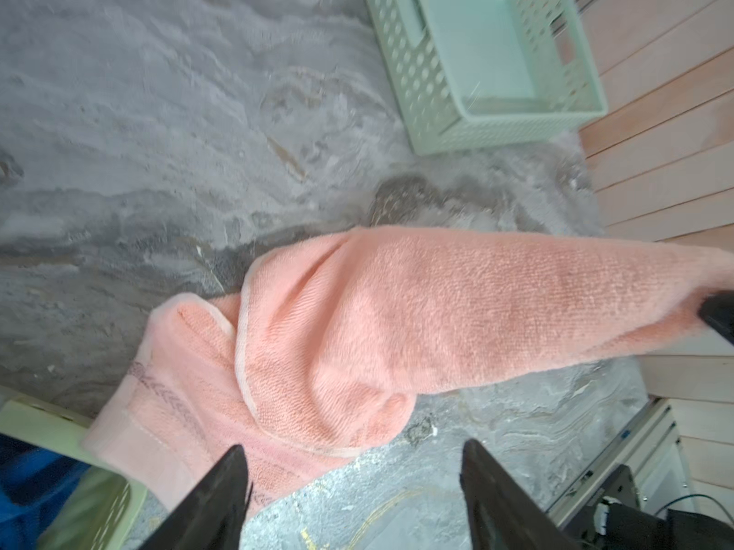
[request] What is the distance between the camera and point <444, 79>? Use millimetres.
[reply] 306 mm
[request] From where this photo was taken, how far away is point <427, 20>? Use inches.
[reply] 11.8 in
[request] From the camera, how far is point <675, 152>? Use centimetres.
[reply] 55.7 cm
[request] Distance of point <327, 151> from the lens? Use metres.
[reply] 0.313 m
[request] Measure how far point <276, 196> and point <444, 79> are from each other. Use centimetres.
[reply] 19.4 cm
